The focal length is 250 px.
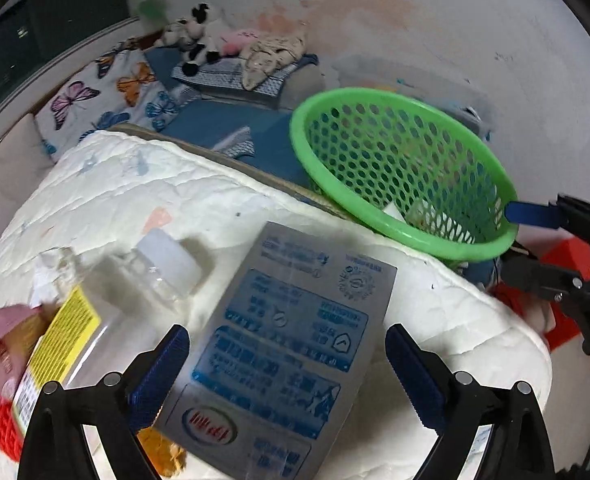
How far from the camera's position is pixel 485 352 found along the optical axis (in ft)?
0.365

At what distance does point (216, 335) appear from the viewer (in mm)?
87

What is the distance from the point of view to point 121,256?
0.161m

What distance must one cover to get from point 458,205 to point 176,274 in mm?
363

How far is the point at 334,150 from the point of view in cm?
33.6

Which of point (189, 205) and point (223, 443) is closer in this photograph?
point (223, 443)

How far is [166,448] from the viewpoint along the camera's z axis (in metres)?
0.081

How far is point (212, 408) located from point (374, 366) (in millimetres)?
85

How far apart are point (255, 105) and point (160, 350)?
1020mm

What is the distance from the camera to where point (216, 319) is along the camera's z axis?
9.0 cm

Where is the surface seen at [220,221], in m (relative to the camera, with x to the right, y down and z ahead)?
(-0.053, -0.014, 0.172)

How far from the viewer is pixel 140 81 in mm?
743

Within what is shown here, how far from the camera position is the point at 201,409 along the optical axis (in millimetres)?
71

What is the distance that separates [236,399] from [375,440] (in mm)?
79

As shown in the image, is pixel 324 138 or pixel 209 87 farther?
pixel 209 87

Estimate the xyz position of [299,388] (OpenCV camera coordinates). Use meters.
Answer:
(0.002, 0.051, 0.076)

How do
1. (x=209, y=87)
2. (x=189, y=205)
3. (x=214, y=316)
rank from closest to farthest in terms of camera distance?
(x=214, y=316) → (x=189, y=205) → (x=209, y=87)

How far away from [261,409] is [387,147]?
383 mm

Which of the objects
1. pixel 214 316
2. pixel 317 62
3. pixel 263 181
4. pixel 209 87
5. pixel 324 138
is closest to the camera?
pixel 214 316

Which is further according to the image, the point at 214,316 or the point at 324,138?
the point at 324,138

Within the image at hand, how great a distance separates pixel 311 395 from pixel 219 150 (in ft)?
2.500

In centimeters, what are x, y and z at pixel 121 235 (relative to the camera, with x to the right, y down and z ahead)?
(-14.4, -0.6, 17.2)

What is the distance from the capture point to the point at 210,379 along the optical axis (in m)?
0.077
